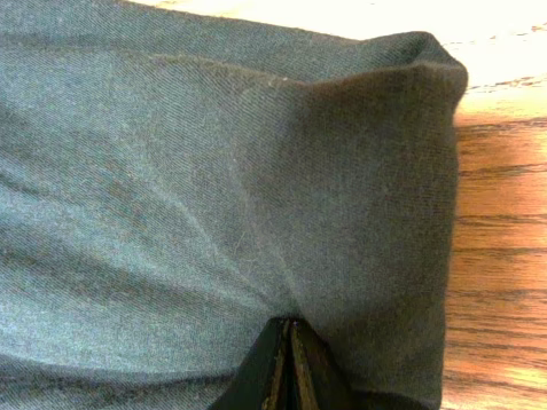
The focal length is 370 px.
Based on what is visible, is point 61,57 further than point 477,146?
Yes

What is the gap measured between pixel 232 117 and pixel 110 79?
0.04 m

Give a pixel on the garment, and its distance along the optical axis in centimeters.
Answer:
(156, 171), 10.2 centimeters

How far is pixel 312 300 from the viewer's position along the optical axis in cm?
8.9

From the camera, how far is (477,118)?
7.4 centimetres

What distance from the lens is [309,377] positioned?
2.48 inches

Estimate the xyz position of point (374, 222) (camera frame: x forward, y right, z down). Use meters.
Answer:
(0.082, 0.023, 0.004)

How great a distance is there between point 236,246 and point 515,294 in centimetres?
6.6

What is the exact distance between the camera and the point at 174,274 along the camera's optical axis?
0.347 feet

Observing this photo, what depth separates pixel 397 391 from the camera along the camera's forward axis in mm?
84

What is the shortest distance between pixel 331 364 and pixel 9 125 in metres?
0.12

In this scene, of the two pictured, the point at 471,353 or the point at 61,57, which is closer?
the point at 471,353

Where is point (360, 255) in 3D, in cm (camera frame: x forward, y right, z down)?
(8.3, 2.0, 1.2)

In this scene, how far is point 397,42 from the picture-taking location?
2.98 inches

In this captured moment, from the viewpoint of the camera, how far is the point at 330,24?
8.2cm

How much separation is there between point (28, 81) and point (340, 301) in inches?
4.37

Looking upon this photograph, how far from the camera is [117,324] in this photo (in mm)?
115
